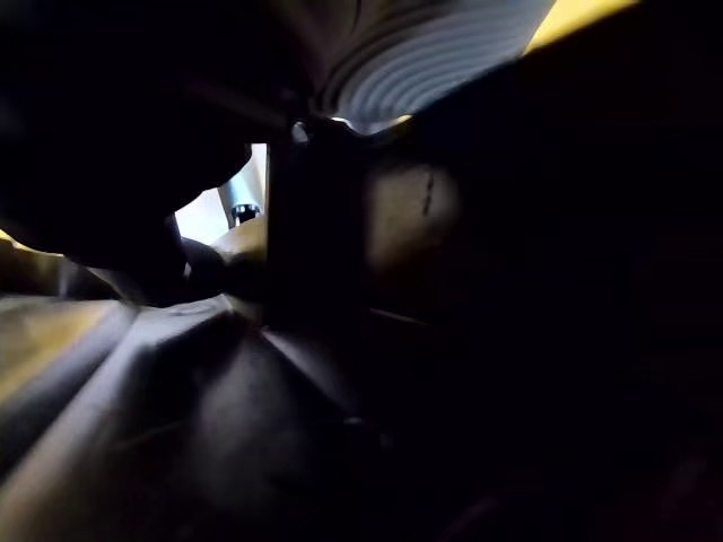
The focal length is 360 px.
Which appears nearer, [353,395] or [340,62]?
[340,62]

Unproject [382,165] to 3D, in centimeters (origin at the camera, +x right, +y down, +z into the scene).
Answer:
(1.1, -3.5, 10.2)

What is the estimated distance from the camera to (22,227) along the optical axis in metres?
0.068

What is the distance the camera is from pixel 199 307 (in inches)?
5.04

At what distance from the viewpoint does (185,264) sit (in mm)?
112

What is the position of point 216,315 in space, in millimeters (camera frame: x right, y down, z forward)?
(-44, 9, 123)

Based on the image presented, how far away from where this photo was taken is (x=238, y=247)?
12.5 cm

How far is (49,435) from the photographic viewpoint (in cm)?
7.6

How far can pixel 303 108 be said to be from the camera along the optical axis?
0.229 ft

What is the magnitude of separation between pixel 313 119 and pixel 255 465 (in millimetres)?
75

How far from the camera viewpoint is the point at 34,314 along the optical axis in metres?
0.118

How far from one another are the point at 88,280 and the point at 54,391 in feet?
0.314

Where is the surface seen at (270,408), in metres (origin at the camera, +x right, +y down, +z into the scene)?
(-0.019, 0.030, 0.091)

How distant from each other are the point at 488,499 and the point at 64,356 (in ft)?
0.366

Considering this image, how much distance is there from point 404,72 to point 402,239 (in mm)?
43

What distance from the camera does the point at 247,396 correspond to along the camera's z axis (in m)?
0.094

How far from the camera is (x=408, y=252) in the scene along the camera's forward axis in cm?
10.1

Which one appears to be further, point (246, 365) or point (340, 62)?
point (246, 365)

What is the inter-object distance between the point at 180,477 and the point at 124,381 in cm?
3.4

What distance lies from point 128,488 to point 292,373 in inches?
1.79

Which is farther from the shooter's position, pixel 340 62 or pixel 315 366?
pixel 315 366
